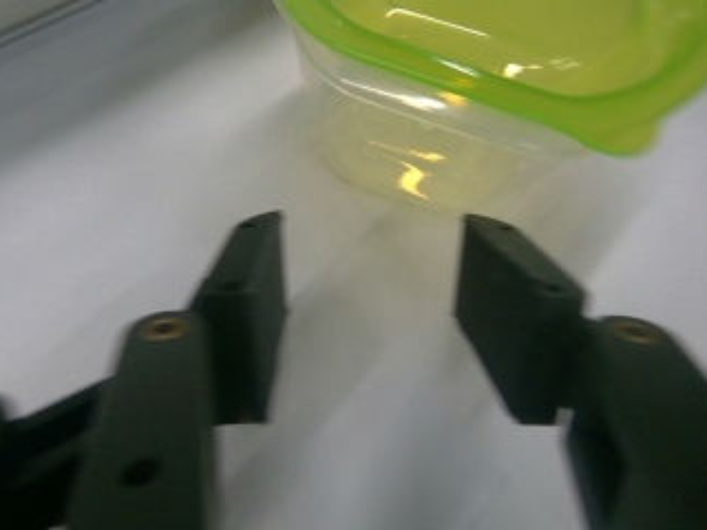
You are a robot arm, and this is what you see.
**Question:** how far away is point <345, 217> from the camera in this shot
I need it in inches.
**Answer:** 5.5 inches

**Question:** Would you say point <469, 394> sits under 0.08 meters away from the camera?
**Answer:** no

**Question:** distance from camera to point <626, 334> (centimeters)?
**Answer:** 7.3 centimeters

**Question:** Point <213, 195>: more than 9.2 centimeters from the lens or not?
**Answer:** yes

